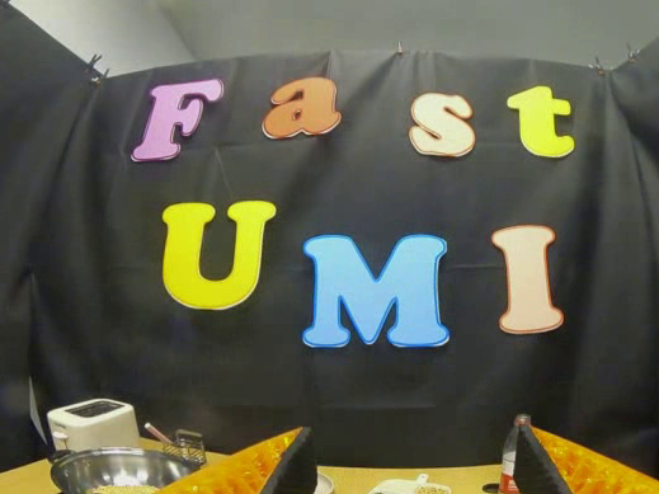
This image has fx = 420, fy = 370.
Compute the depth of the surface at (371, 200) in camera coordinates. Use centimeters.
Estimated at 108.1 cm.
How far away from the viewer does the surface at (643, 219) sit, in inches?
I'd estimate 34.6 in.
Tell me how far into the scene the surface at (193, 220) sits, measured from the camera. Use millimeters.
Around 1115 mm.
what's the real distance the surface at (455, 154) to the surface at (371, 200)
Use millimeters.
My estimate is 291 mm.
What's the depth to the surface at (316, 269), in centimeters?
103.7 cm.
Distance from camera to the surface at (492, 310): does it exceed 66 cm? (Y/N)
Y
